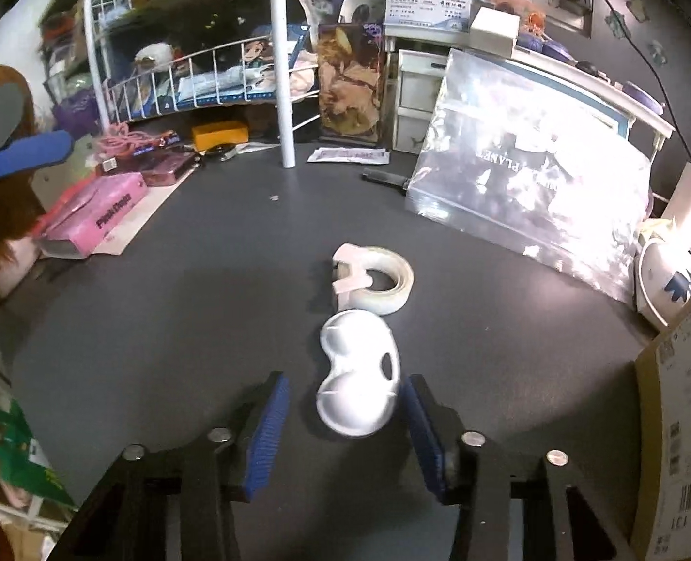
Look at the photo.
> Pixel (292, 453) vs pixel (436, 463): is the first one nearer the camera? Write 1 for yes and 0 for no.
0
> how far pixel (529, 86) from pixel (356, 356)
Answer in a sentence.
The distance of pixel (529, 86) from pixel (356, 356) is about 27.7 cm.
> Pixel (529, 86) or pixel (363, 323), which one's closer? Answer in a sentence.
Pixel (363, 323) and pixel (529, 86) differ in depth, and the closer of them is pixel (363, 323).
> Work out how far pixel (356, 356) is from the camera's viewpoint. Answer in a sentence.
From the lens, pixel (356, 356) is about 12.6 cm away.
> Depth check: which is nearer the camera, pixel (221, 380) or pixel (177, 217)? Answer in a sentence.
Between pixel (221, 380) and pixel (177, 217), the one closer to the camera is pixel (221, 380).
> How far is it from pixel (221, 380) over to pixel (436, 463)? Answer in a sentence.
The direct distance between pixel (221, 380) and pixel (436, 463) works out to 10.5 cm.
